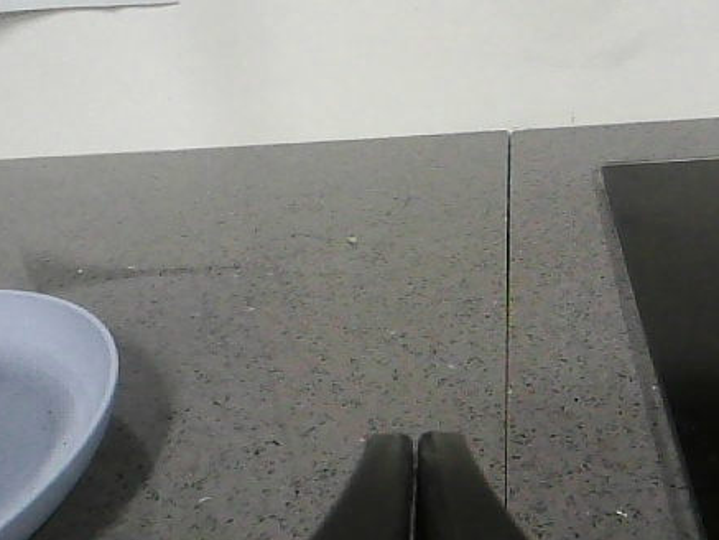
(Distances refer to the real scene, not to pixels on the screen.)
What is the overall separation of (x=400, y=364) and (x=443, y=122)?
34.1 centimetres

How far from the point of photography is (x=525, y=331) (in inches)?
14.31

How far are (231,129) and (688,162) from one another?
35.8 centimetres

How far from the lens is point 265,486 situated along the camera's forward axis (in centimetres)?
29.0

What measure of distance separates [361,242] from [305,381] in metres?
0.143

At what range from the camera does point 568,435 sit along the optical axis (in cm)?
29.3

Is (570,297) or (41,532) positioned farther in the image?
(570,297)

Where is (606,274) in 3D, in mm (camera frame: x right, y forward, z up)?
(124, 403, -2)

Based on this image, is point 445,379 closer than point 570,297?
Yes

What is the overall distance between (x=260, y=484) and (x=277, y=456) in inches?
0.62

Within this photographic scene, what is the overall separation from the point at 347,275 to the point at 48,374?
0.509 feet

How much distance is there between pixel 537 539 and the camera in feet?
0.814

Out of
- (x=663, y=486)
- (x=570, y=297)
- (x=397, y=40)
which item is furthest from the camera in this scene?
(x=397, y=40)

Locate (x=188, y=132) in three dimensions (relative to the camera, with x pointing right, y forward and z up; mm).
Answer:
(-139, 685, 112)

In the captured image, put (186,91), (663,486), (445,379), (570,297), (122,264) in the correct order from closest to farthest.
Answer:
(663,486)
(445,379)
(570,297)
(122,264)
(186,91)

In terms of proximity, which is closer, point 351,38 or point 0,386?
point 0,386

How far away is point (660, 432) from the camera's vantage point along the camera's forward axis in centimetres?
28.9

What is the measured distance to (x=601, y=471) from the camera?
273 mm

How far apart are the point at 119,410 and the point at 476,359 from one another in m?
0.151

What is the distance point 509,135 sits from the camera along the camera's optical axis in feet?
2.015

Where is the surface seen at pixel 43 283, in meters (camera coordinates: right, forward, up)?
(-0.177, 0.477, -0.008)

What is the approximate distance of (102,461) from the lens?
12.43 inches

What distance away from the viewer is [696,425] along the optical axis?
0.284 metres
